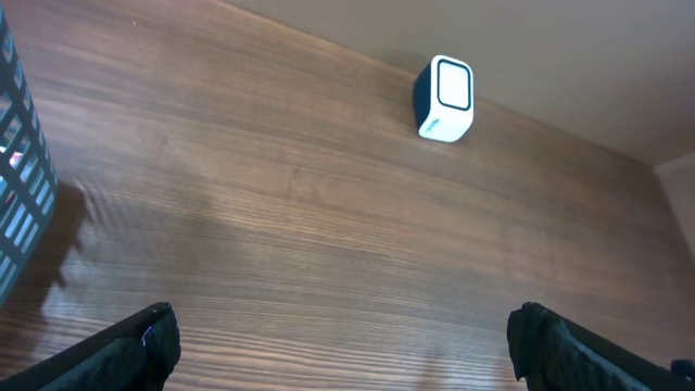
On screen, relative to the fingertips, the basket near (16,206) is higher.
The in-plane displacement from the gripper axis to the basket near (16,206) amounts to 25 cm to the left and 5 cm down.
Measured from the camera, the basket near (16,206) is 26 cm away.
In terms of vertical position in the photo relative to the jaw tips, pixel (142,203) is further up.
